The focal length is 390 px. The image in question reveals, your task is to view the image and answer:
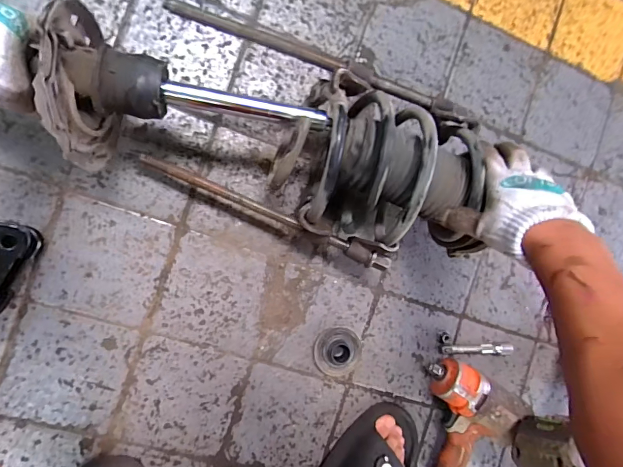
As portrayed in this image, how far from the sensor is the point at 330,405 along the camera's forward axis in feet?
1.936

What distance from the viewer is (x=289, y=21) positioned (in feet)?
1.866

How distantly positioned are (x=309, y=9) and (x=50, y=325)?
22.51 inches

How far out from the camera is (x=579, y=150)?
705mm

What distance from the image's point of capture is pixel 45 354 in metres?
0.511

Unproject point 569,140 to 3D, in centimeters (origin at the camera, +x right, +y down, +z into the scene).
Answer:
(46.1, -16.7, 69.3)

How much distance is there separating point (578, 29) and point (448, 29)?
0.894ft

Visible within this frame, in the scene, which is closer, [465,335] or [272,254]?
[272,254]

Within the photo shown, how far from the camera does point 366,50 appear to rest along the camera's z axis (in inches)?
23.43

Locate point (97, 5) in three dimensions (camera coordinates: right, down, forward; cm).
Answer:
(-28.3, -30.2, 51.1)

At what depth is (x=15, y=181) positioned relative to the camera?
49.7 centimetres

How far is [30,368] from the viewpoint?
0.508m

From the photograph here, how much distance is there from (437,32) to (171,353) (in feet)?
2.107

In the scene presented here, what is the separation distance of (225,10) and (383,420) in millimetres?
643

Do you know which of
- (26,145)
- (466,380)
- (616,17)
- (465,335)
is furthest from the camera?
(616,17)

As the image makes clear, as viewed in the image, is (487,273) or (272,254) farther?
(487,273)

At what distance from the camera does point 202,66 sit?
0.543 metres

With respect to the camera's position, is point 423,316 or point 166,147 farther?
point 423,316

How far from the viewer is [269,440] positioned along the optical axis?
572 mm

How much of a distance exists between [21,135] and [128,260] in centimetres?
20.6

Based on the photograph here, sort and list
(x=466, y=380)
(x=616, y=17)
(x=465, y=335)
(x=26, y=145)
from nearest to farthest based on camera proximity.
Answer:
(x=26, y=145), (x=466, y=380), (x=465, y=335), (x=616, y=17)

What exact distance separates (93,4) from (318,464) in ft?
2.365

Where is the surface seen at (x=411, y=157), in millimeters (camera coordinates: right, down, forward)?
(118, -89, 455)
